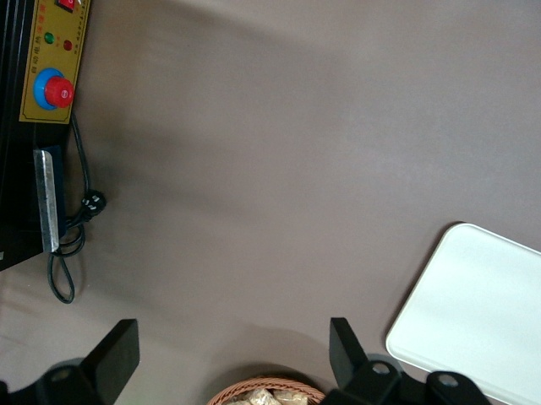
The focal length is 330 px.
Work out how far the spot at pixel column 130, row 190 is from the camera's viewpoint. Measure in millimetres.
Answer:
520 mm.
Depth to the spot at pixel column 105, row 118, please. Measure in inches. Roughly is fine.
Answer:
20 in.
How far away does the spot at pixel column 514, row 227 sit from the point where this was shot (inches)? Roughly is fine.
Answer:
20 in.
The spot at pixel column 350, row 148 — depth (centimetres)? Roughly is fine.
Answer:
49 cm.
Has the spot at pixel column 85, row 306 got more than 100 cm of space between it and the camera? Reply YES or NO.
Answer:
NO.
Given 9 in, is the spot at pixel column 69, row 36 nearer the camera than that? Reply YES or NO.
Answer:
NO.
